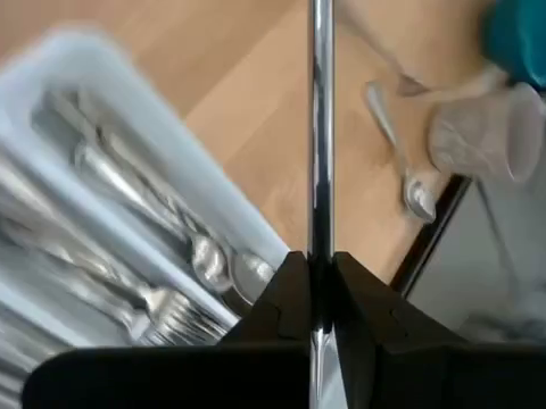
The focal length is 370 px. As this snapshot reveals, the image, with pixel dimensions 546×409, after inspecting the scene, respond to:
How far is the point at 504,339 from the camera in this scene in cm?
242.4

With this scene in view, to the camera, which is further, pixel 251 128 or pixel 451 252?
pixel 451 252

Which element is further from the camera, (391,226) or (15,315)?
(391,226)

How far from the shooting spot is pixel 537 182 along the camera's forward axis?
3.05 metres

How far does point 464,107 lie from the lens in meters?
0.40

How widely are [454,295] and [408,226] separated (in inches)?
91.28

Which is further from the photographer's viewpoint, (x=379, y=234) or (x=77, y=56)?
(x=379, y=234)

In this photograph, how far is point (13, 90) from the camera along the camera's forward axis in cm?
17.3

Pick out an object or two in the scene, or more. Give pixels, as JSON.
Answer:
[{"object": "slim silver shaft", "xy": [320, 245]}]

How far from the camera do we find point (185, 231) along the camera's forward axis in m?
0.24

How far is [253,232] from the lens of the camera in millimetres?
254

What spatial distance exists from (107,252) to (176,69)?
127 millimetres

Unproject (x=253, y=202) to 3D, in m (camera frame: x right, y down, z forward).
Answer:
(-0.016, -0.001, 0.298)

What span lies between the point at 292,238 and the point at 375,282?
9.61 inches

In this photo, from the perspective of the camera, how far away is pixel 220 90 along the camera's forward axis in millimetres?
268

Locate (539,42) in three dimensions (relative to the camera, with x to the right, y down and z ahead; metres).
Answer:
(0.376, -0.228, 0.509)

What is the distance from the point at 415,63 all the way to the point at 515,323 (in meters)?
3.65

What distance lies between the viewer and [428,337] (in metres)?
0.06
